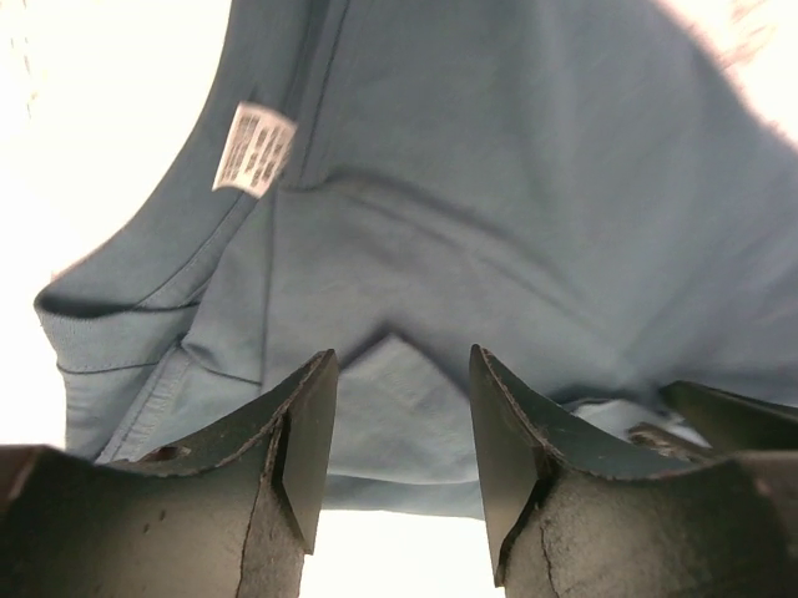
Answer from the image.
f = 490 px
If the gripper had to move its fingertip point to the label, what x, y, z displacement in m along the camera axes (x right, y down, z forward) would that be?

(-0.043, -0.070, 0.001)

